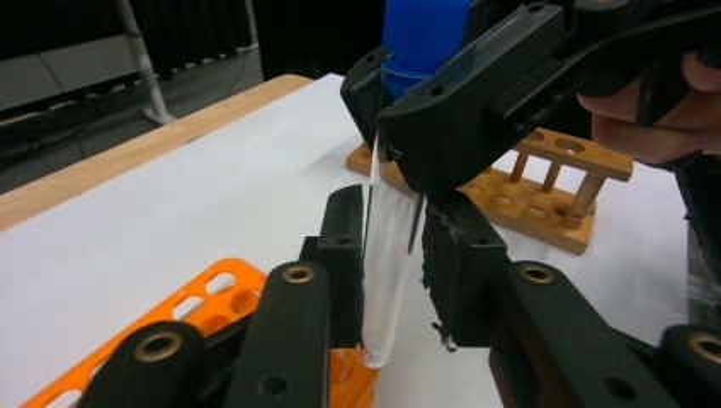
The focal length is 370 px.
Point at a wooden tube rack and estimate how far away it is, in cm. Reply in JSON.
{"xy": [546, 213], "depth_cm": 33.5}
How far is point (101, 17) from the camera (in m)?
1.73
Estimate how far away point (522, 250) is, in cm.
31.8
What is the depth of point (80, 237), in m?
0.32
